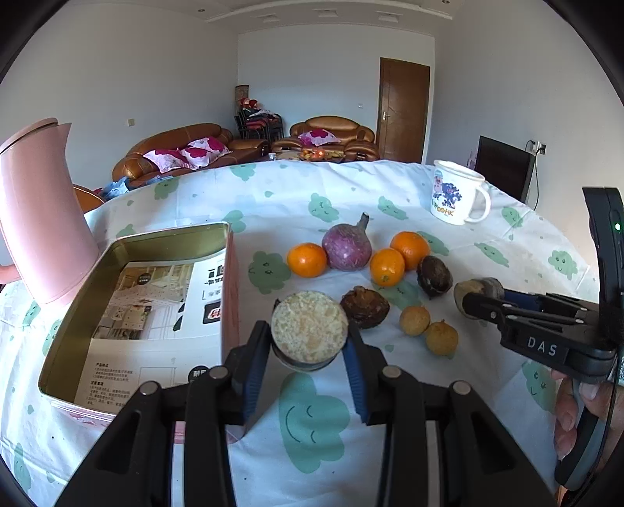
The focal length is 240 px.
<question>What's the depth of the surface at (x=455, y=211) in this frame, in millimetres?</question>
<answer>341</answer>
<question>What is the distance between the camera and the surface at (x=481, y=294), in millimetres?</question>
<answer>153</answer>
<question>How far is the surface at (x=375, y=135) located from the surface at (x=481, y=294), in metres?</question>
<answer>4.296</answer>
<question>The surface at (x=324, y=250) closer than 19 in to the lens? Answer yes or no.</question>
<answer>Yes.</answer>
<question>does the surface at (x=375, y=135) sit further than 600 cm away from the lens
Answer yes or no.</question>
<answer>No.</answer>
